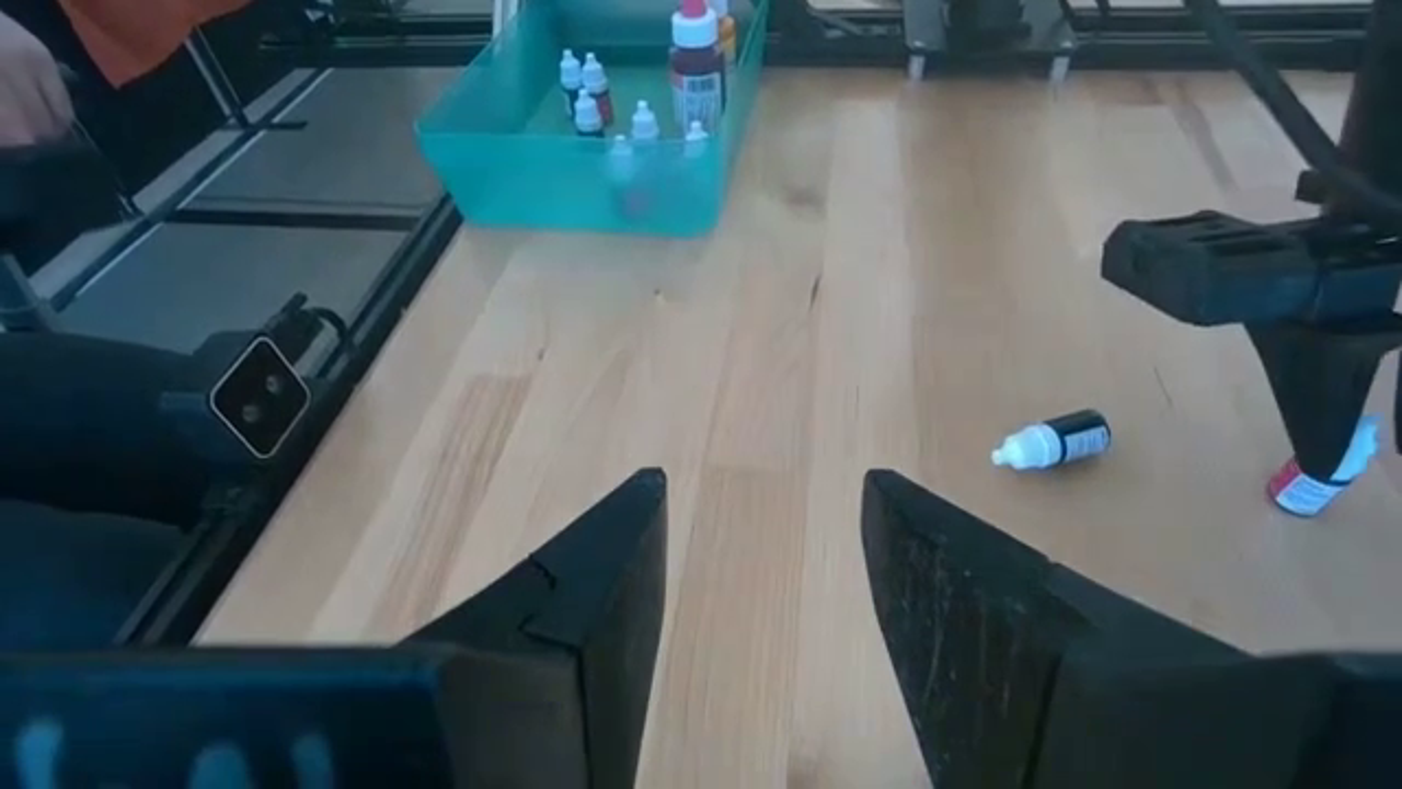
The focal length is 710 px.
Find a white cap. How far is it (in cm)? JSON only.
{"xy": [645, 121], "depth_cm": 45.7}
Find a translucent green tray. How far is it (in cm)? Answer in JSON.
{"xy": [529, 178], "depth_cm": 42.2}
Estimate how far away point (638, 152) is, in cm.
39.6
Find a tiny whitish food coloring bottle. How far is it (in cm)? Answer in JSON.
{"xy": [1063, 439], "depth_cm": 29.5}
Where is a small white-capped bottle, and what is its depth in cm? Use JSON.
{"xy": [1302, 494], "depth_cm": 27.5}
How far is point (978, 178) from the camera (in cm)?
46.2
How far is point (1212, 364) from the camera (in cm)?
33.9
